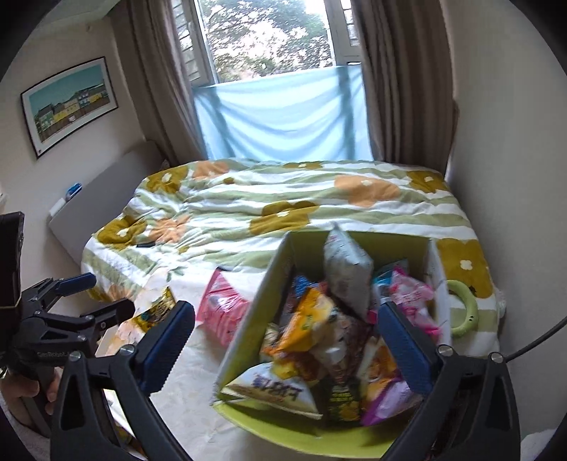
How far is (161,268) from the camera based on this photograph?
1.886 ft

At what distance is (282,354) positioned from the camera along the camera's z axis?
24.5cm

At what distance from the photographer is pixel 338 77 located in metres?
1.09

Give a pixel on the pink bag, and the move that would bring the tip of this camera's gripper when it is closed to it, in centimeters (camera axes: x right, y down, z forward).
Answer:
[222,312], offset (-10.9, 8.8, 22.9)

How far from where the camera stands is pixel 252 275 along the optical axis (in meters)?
0.50

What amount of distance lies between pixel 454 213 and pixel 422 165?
2.069ft

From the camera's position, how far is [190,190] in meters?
1.28

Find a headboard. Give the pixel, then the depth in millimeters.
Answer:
(99,198), 1044 millimeters

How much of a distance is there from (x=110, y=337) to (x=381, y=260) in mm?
672

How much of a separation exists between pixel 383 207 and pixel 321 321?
0.78 m

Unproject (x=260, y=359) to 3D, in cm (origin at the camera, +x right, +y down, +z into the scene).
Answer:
(-3.4, 17.3, 28.6)

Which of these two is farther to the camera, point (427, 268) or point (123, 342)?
point (123, 342)

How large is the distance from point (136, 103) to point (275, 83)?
3.810 feet

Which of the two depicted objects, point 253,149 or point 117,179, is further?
point 253,149

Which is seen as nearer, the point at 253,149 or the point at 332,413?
the point at 332,413

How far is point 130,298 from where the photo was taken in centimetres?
81.6

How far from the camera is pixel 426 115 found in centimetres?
94.4

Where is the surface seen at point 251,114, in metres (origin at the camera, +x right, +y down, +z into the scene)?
(-0.243, -0.947, 1.411)

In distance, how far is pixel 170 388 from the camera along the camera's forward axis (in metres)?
0.32

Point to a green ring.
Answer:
(464, 312)
